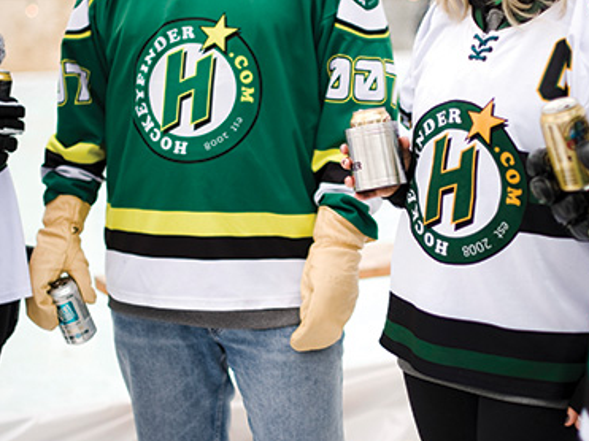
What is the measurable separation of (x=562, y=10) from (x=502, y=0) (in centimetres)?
12

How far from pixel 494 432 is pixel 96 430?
169cm

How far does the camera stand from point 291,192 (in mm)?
1976

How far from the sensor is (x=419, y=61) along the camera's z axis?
1975 mm

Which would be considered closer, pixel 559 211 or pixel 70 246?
pixel 559 211

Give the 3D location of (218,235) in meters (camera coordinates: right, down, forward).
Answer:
(-0.15, 0.03, 1.97)

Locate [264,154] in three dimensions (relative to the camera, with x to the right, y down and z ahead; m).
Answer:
(-0.06, -0.13, 1.94)

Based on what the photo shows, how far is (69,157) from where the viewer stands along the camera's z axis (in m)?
2.18

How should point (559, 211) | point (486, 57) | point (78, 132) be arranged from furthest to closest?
1. point (78, 132)
2. point (486, 57)
3. point (559, 211)

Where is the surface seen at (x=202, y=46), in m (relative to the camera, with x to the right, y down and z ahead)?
(-0.18, -0.35, 1.94)

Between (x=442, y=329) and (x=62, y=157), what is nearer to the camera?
(x=442, y=329)

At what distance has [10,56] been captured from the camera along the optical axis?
38.1 feet

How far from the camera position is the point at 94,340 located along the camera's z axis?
3755mm

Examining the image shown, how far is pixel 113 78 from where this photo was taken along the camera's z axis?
207 cm

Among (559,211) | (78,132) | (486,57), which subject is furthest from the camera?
(78,132)

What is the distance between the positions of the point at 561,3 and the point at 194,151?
0.77 metres

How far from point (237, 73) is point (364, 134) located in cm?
30

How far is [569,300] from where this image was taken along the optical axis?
1.69 metres

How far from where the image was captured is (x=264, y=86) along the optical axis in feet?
6.31

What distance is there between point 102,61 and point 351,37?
0.59 m

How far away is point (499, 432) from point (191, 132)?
0.83m

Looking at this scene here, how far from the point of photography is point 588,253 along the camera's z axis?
66.8 inches

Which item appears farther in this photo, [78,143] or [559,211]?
[78,143]
